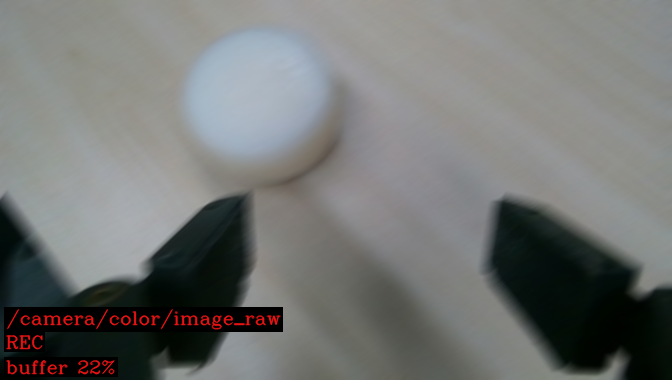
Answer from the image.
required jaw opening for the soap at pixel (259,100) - 67mm
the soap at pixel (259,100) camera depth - 137mm
